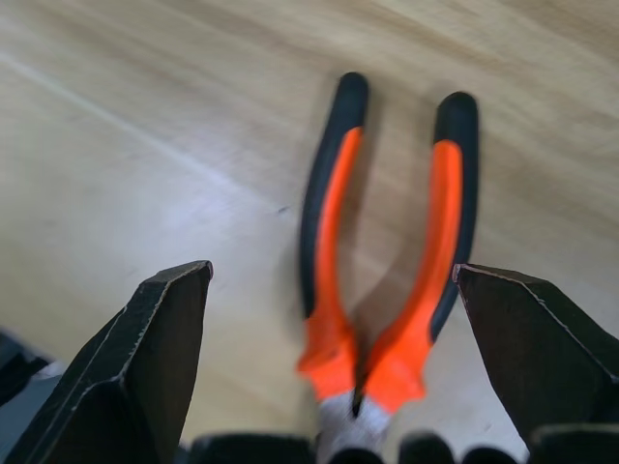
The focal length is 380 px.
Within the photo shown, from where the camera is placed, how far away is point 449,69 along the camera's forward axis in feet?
0.436

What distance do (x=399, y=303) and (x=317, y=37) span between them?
0.100 metres

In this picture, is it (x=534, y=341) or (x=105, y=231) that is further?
(x=105, y=231)

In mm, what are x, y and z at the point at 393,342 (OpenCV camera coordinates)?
(27, 34, 116)

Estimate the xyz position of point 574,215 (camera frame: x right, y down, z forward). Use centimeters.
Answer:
(9.2, -0.6, 13.0)

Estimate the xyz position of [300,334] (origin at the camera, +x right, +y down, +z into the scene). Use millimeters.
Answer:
(-2, 38, 139)

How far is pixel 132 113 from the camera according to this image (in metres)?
0.142

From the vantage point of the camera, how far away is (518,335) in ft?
0.248

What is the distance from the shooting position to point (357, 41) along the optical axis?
13.6 centimetres

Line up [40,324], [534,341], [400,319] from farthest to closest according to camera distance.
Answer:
[40,324], [400,319], [534,341]

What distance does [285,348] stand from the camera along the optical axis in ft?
0.453

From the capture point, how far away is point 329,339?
0.121 metres

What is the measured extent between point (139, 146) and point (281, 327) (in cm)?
8.6

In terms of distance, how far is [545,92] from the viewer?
130 mm

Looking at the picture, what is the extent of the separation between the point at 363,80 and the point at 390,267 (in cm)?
6.5

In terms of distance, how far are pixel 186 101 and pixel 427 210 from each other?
0.318ft

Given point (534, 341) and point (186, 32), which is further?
point (186, 32)

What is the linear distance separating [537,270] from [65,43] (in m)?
0.194

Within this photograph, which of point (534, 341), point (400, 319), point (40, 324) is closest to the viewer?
point (534, 341)

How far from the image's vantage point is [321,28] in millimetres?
137

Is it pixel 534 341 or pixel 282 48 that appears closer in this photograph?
pixel 534 341

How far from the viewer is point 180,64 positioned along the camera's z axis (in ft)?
0.463

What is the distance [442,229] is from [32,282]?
15.2 centimetres
